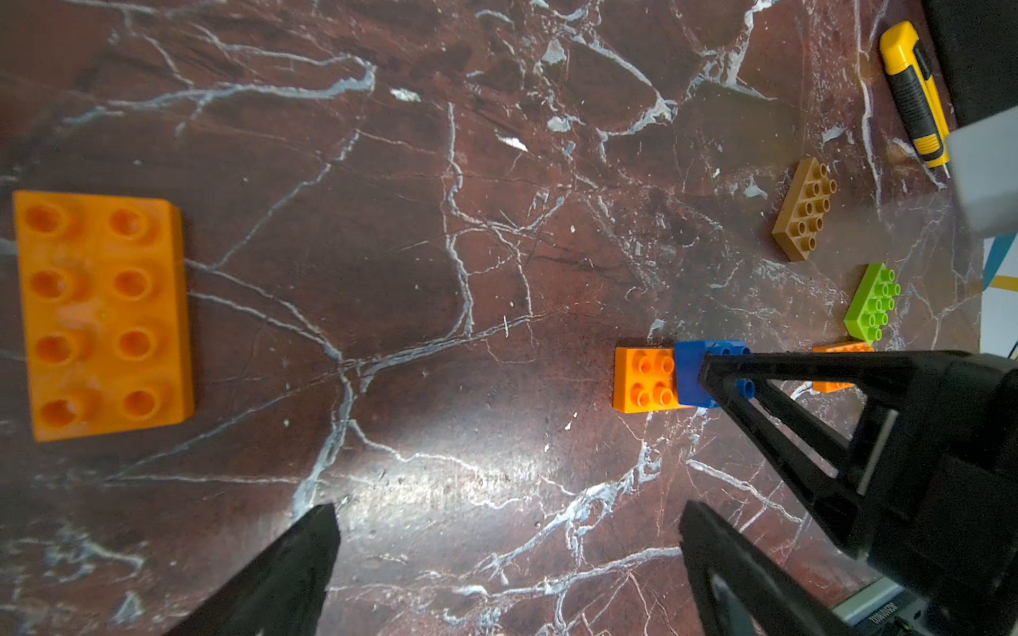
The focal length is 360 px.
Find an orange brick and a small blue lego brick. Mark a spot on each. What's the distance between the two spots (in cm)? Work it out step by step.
Orange brick: pixel (101, 248), depth ≈ 10.1 cm
Small blue lego brick: pixel (691, 352), depth ≈ 18.7 cm
Gap across the image ≈ 21.6 cm
Depth gap = 18.7 - 10.1 = 8.6 cm
Straight-line distance = √(gap across the image² + depth gap²) = √(21.6² + 8.6²) = 23.2 cm
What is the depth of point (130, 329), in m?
0.10
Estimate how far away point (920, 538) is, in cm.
10.6
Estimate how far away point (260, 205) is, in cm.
12.4
